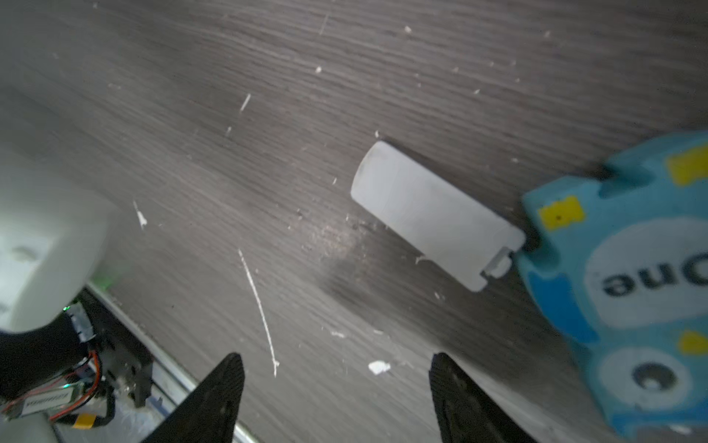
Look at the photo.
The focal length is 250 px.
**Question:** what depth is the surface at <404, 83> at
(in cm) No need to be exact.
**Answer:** 9 centimeters

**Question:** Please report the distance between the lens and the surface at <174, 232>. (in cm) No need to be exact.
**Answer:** 17 centimeters

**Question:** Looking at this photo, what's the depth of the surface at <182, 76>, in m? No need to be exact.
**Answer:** 0.14 meters

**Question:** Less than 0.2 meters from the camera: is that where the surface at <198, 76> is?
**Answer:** Yes

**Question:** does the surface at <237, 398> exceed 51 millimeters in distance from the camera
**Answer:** Yes

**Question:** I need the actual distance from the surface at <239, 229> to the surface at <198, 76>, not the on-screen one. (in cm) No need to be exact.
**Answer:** 8 centimeters

